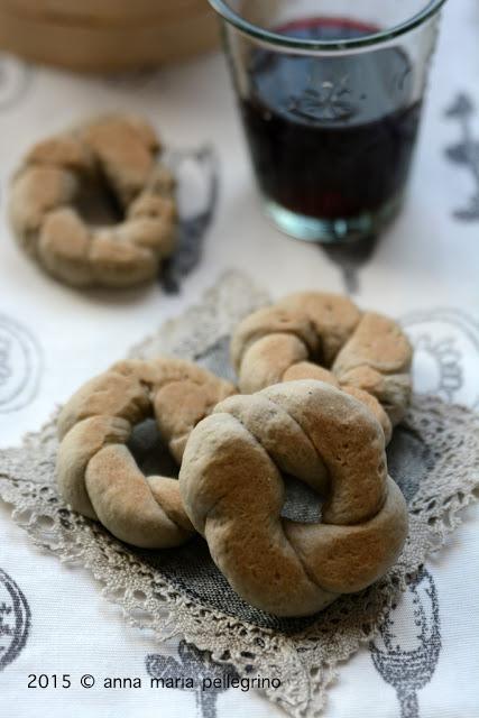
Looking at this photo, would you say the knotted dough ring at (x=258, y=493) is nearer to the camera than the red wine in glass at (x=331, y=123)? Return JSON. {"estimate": true}
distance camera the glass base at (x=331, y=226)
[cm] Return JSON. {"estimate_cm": 58.7}
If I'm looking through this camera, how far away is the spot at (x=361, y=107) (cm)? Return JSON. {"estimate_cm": 54.7}
